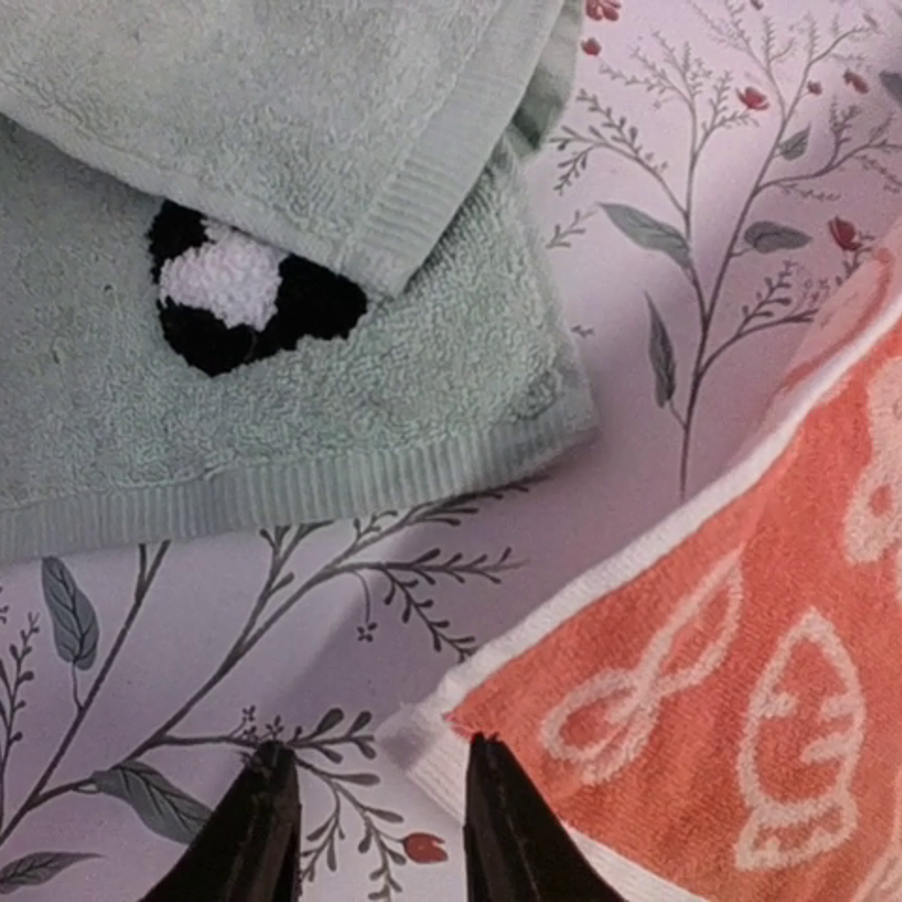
If this photo were printed across a two-page spread, which page would the cloth seen at column 746, row 705 be on, right or left? Answer: Right
Suppose the green towel seen at column 15, row 380 gets nudged to the right in the picture; would it end up more centred? Answer: Yes
To move the green towel seen at column 15, row 380 toward the frame edge it is already nearest, should the wrist yaw right or left? Answer: Right
